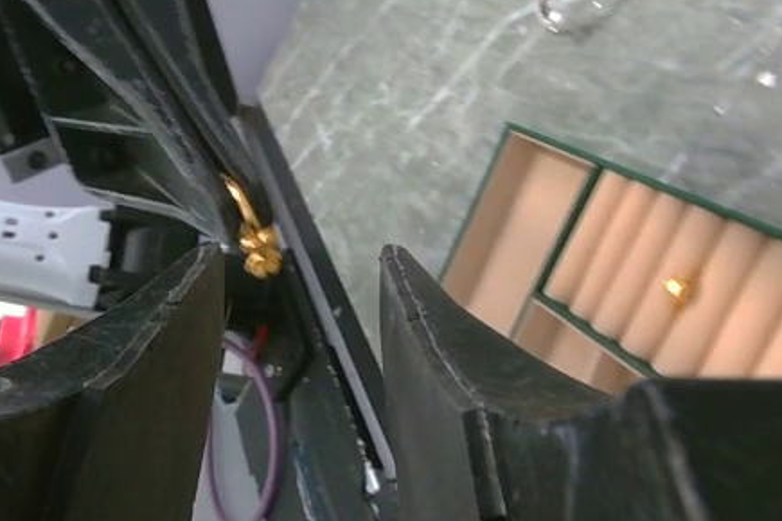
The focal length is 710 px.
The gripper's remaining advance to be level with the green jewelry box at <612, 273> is 74 millimetres.
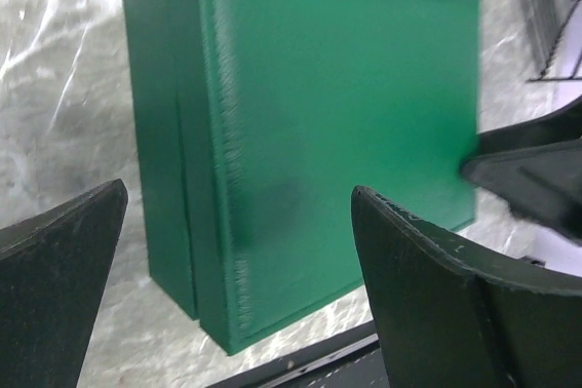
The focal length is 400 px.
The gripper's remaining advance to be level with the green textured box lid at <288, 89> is 53 millimetres.
